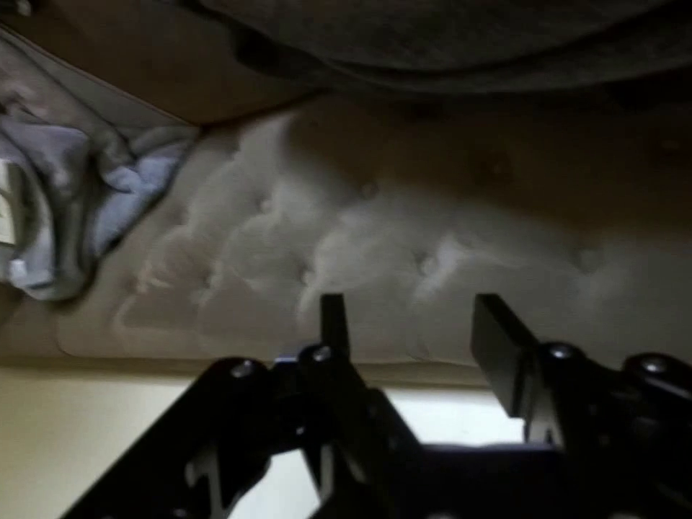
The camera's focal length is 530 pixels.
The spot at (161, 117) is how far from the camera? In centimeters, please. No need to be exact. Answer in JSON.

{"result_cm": 81}

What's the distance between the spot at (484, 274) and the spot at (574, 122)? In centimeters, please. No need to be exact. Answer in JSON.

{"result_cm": 19}

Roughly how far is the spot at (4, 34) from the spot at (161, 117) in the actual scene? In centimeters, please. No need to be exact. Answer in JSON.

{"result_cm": 23}

